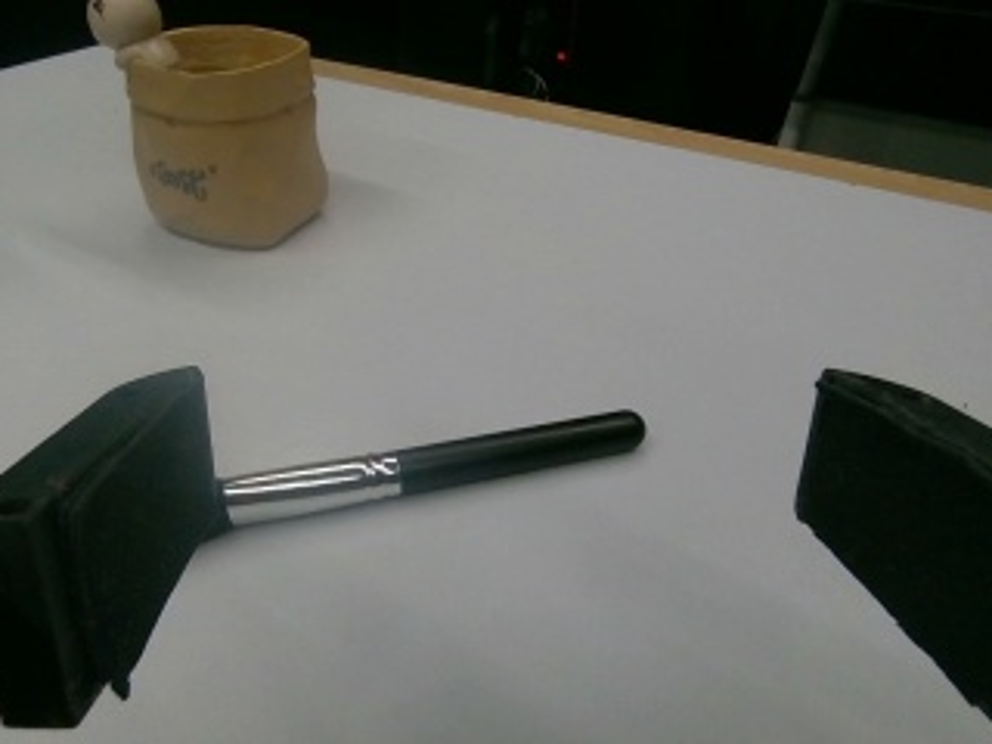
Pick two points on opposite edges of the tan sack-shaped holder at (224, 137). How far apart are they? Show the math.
Actual size: about 7.8 cm
Edge pixels: (134, 150), (315, 125)
Apparent size = sqrt((315 - 134)^2 + (150 - 125)^2) = 183 px
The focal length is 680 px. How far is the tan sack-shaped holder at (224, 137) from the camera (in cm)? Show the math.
Depth = focal length * actual size / apparent size = 680 * 7.8 / 183 = 29.0 cm
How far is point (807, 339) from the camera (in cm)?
24.6
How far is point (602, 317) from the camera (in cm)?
25.8
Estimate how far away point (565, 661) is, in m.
0.152
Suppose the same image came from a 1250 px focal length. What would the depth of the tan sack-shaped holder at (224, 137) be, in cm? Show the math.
Depth = focal length * actual size / apparent size = 1250 * 7.8 / 183 = 53.3 cm
